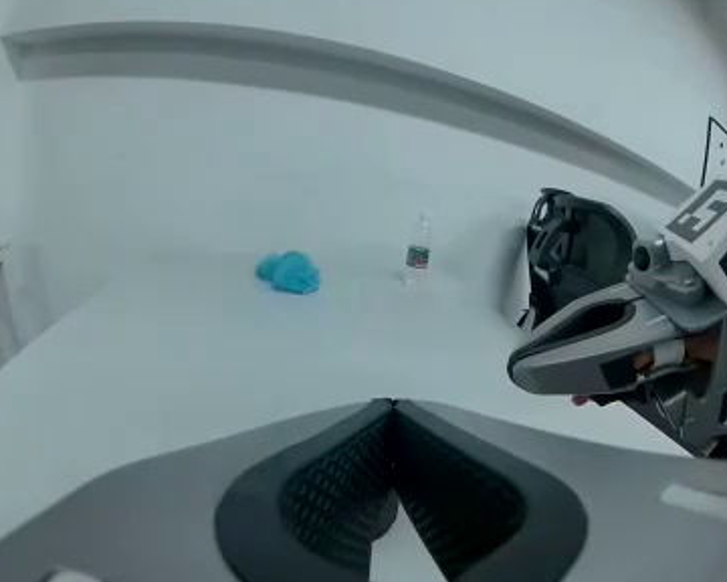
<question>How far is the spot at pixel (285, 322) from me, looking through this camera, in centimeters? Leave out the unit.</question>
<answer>61.7</answer>
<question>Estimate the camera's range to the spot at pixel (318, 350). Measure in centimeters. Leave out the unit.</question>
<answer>54.1</answer>
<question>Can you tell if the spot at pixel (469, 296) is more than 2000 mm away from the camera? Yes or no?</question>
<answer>No.</answer>
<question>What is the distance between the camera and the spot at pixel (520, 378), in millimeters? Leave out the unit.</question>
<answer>172</answer>
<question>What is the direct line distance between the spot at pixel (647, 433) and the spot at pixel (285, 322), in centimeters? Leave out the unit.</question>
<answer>68.9</answer>
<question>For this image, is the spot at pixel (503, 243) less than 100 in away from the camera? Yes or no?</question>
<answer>Yes.</answer>
